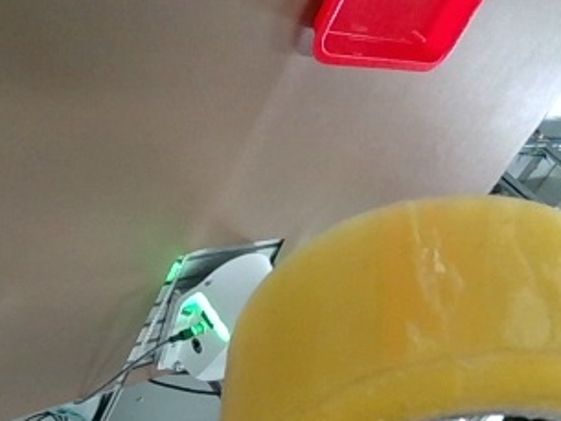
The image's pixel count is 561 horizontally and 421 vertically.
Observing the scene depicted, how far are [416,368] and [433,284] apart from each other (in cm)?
1.7

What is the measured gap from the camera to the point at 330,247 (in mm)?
141

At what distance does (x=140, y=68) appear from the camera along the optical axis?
0.674m

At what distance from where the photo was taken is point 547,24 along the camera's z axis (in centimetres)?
115.3

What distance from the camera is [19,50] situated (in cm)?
57.8

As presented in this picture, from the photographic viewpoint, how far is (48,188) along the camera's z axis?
702mm

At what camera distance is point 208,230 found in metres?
0.936

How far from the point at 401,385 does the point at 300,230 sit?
3.249 feet

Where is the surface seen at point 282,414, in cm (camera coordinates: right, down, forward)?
(0.0, 3.4, 11.7)

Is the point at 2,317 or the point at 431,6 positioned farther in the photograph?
the point at 431,6

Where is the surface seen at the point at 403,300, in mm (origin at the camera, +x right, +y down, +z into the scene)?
(21, 15, 119)

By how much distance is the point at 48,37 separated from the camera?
58.8cm

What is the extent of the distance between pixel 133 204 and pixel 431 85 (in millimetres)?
493

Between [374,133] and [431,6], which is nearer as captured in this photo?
[431,6]

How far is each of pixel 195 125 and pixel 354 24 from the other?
22.6cm

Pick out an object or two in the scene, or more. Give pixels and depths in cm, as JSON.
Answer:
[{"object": "tape", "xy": [477, 341], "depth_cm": 10.9}]

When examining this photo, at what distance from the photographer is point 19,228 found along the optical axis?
714 mm

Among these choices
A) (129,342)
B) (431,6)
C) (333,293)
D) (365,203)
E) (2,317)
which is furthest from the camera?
(365,203)
